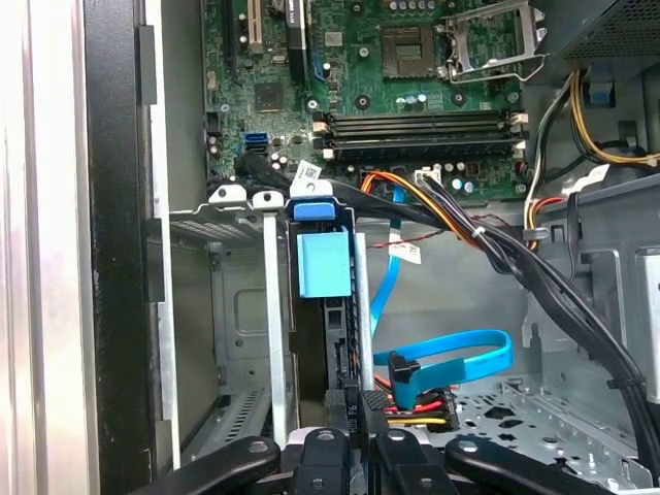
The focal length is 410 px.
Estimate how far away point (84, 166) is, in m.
0.325
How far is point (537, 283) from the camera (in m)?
0.221
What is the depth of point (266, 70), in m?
0.312
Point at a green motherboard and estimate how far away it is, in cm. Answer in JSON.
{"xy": [374, 57], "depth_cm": 31.5}
